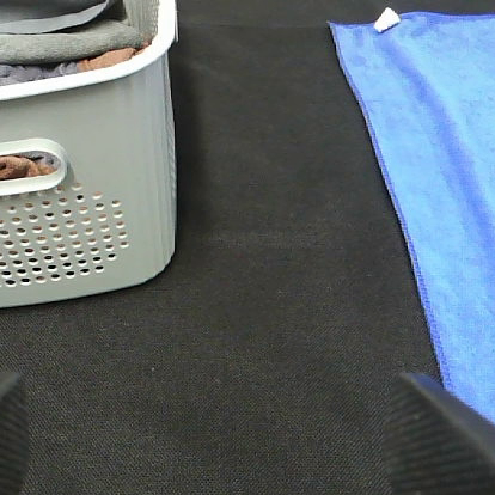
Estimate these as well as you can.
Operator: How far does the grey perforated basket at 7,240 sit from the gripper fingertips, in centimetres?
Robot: 29.5
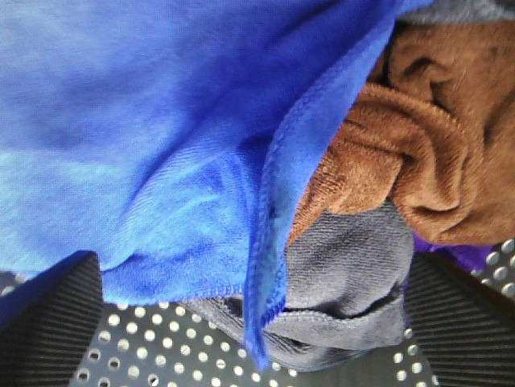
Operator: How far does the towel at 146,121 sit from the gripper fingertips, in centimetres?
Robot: 7.8
